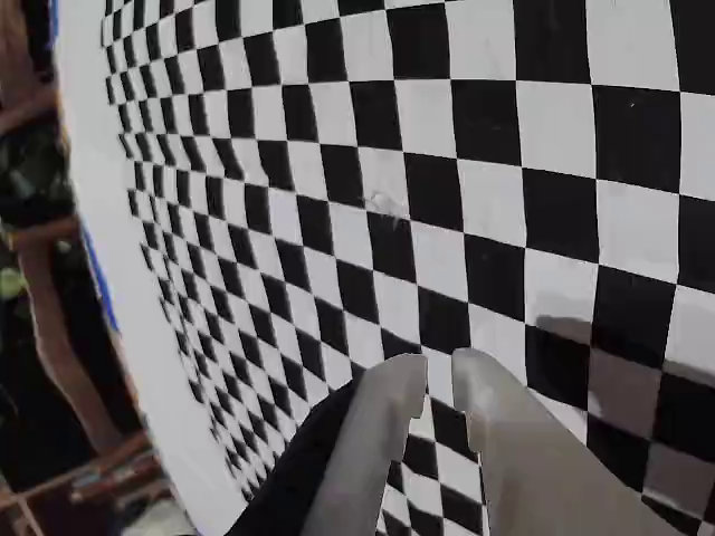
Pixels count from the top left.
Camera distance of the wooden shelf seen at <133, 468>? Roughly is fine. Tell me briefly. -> About 125 cm from the camera.
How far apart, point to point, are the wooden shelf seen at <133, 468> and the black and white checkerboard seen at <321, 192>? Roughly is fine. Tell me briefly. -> 131 cm
